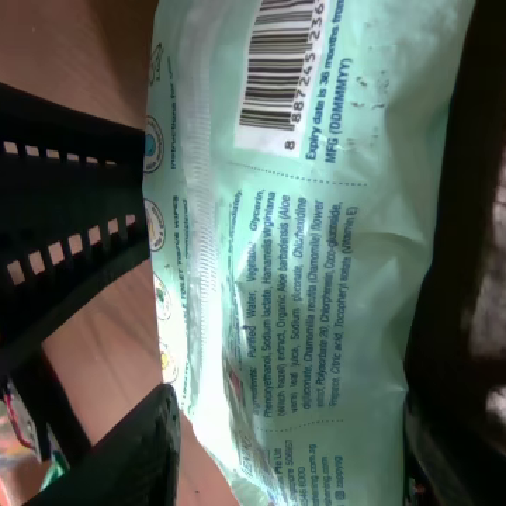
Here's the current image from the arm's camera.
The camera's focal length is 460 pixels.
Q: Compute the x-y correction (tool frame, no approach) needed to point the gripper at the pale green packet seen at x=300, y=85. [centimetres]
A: 0.4 centimeters to the right / 6.6 centimeters up
